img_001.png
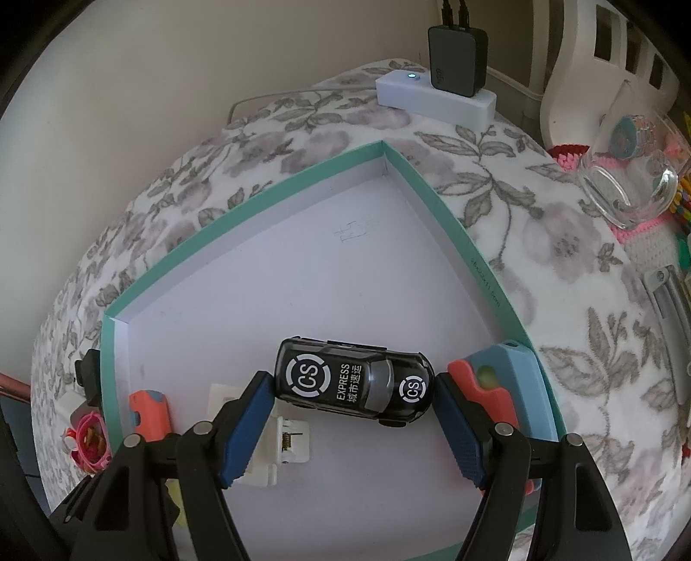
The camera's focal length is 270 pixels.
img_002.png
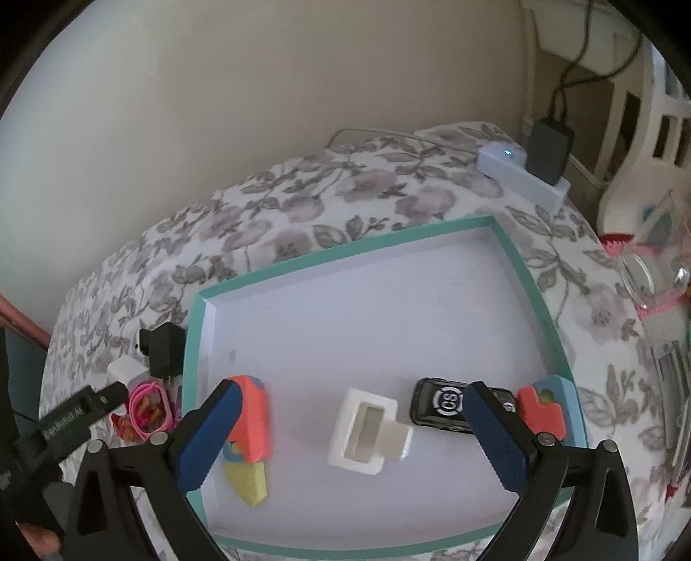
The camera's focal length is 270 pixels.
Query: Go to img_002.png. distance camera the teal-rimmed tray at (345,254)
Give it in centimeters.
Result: 23
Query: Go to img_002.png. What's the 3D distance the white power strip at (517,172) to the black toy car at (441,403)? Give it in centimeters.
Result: 26
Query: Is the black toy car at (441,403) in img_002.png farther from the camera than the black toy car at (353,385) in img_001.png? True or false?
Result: true
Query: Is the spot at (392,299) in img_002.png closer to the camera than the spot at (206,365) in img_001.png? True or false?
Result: false
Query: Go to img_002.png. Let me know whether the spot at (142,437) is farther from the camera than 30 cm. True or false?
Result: false
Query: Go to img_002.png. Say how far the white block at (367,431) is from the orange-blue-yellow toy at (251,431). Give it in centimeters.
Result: 9
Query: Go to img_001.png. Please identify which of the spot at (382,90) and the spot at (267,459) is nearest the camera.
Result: spot at (267,459)
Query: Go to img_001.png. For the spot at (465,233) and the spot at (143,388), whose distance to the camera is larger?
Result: spot at (143,388)
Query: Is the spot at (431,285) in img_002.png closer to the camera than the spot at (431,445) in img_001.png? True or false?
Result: false
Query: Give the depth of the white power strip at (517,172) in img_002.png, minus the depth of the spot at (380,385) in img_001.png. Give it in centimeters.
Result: 13
